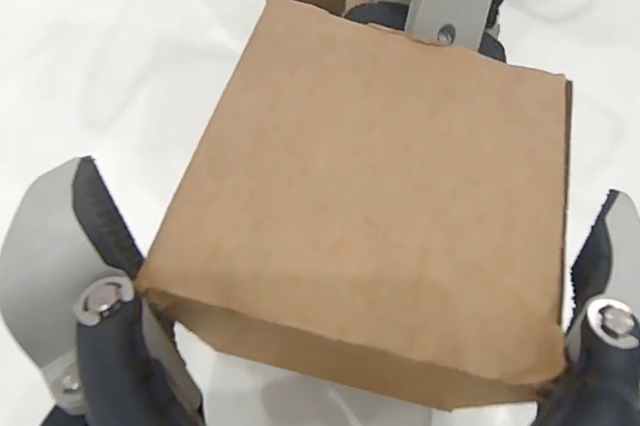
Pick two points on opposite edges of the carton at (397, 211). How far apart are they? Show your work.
Physical span: about 8.0 cm
Edges: (209, 120), (561, 290)
Span in the image = sqrt((561 - 209)^2 + (290 - 120)^2) = 391 px
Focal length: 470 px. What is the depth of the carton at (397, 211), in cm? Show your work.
Distance = focal length * physical span / span in the image = 470 * 8.0 / 391 = 9.6 cm
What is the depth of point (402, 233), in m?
0.09
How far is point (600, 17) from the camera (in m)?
0.25
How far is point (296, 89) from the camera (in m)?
0.11
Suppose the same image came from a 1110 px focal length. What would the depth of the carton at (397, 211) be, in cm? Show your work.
Distance = focal length * physical span / span in the image = 1110 * 8.0 / 391 = 22.7 cm
